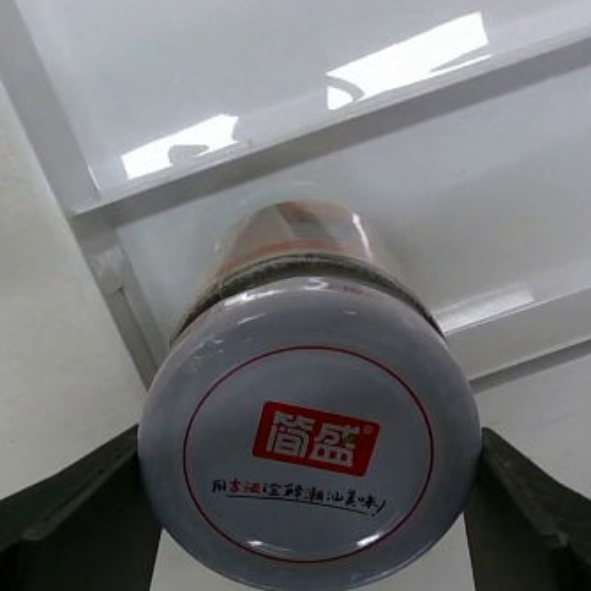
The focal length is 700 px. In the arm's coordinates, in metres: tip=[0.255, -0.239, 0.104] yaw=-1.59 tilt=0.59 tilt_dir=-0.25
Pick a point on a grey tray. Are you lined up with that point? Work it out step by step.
Grey tray: pixel (320, 39)
Spot straight below the gripper: (314, 440)
Offset right in the image: about 0.011 m
Offset up in the image: about 0.089 m
Image right, in the arm's axes = (cos(yaw), sin(yaw)) = (cos(-1.59), sin(-1.59)) = (-0.019, -1.000)
Image up, in the arm's axes = (-sin(yaw), cos(yaw)) = (1.000, -0.019)
Move = offset right * image right + offset up * image up = 0.011 * (-0.019, -1.000) + 0.089 * (1.000, -0.019) = (0.089, -0.013) m
Goal = tip + move = (0.255, -0.239) + (0.089, -0.013) = (0.344, -0.252) m
Distance to move = sqrt(0.089^2 + (-0.013)^2) = 0.090 m
Lined up (within 0.02 m)? 0.090 >= 0.02, so no
